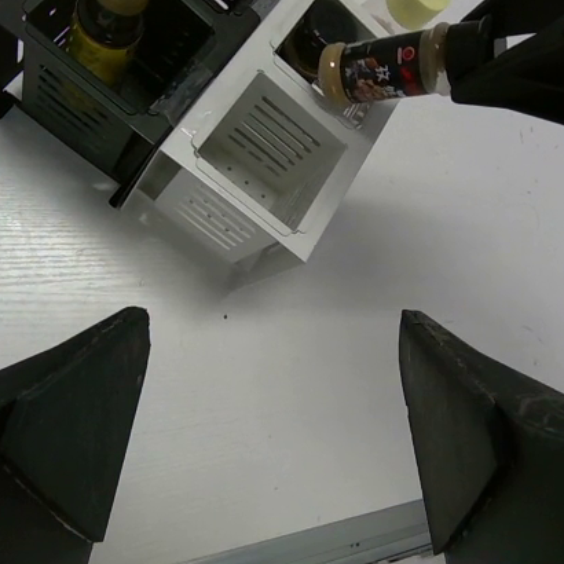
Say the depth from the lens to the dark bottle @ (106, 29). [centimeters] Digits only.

28.9

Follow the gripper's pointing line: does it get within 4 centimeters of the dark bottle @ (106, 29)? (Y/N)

N.

